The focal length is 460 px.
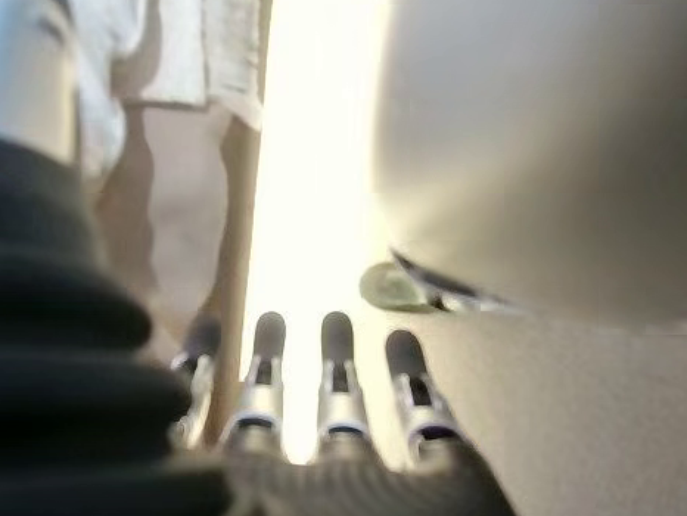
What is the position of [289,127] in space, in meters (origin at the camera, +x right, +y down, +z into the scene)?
(-0.070, -0.176, 0.604)

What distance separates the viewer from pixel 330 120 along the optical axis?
61.0 centimetres

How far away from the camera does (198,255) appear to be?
0.43 meters

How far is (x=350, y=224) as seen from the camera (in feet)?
1.99

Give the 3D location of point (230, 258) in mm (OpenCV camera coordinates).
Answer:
(-118, 0, 477)

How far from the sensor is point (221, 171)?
1.404ft

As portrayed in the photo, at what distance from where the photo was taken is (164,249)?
1.336ft

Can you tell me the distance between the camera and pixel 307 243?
0.60m

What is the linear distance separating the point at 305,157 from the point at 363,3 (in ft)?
0.72

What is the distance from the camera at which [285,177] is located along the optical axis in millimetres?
601

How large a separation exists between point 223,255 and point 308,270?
0.16 metres

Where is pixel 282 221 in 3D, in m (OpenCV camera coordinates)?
(-0.079, -0.049, 0.597)

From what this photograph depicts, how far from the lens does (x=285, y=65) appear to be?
60.8cm

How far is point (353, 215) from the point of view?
607 mm
